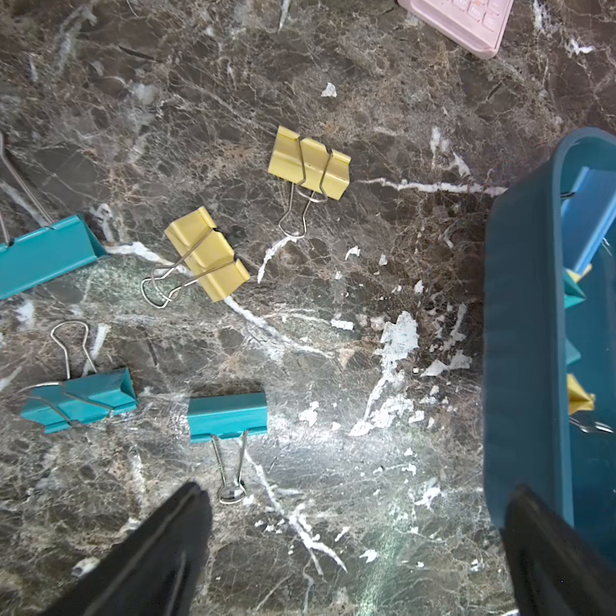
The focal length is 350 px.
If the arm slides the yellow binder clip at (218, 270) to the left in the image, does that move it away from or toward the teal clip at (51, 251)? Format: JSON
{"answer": "toward"}

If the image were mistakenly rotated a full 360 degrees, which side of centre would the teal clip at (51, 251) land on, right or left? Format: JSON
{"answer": "left"}

